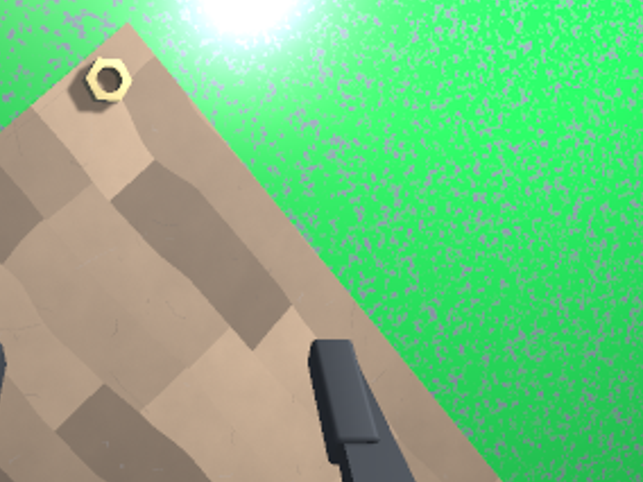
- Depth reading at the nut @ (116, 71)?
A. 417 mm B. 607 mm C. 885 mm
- A
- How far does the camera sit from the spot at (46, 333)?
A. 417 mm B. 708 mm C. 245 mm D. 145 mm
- A
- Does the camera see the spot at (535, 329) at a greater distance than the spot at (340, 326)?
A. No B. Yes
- B
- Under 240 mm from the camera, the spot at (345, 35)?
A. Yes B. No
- B
